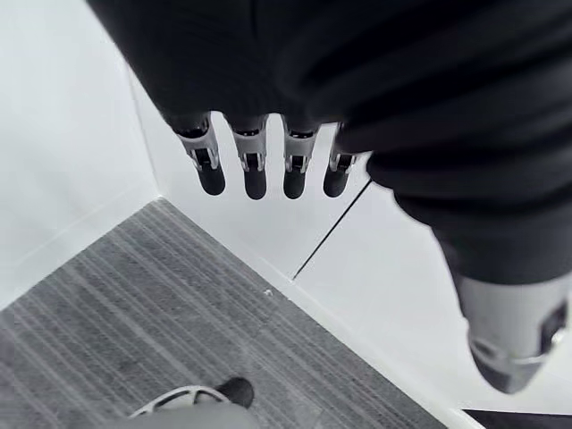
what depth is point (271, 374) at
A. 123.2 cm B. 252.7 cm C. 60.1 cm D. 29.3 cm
C.
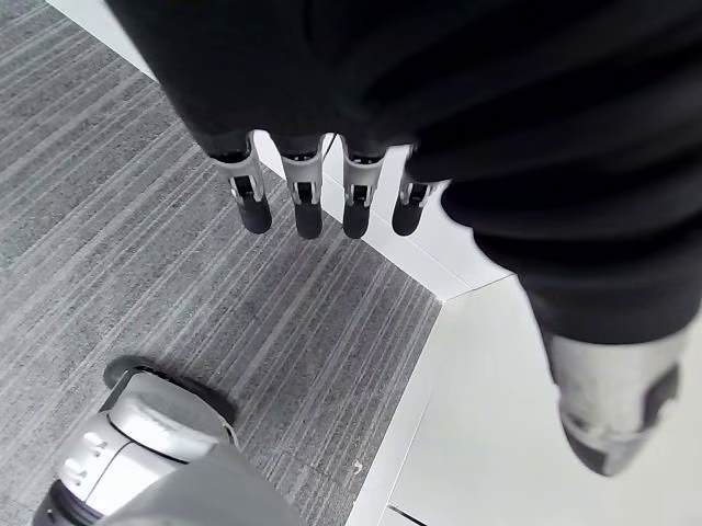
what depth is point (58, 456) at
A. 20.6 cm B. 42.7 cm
B.
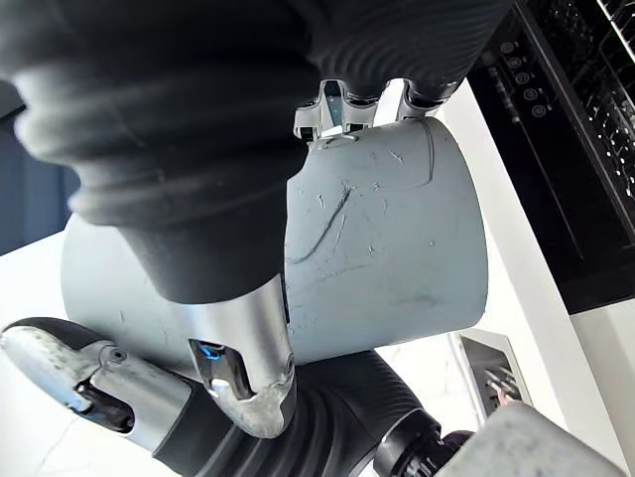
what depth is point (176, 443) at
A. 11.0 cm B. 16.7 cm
A.
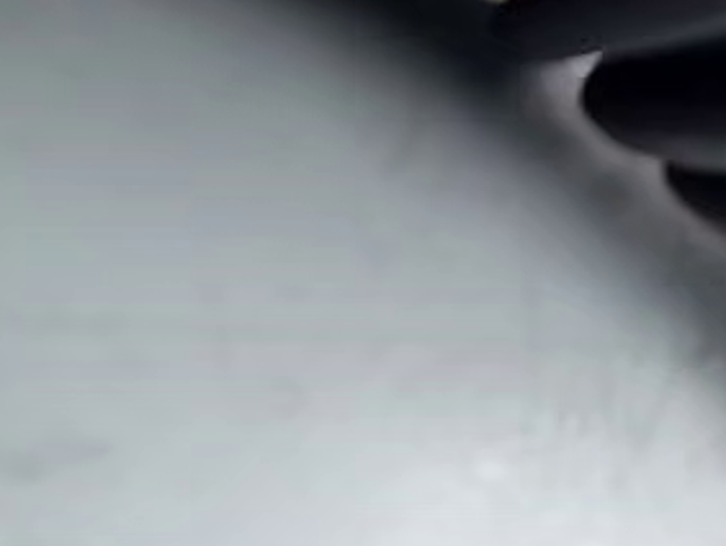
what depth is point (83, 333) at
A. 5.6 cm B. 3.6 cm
A.
